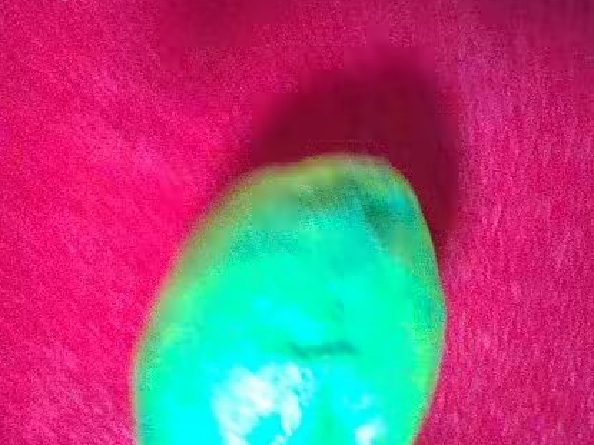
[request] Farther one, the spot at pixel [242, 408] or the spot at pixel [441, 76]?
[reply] spot at pixel [441, 76]
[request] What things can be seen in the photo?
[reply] A rounded green object, pink-red cloth
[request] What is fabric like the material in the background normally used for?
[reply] Covering things or making clothes
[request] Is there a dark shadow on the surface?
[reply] Yes, there is a dark shadow on it.
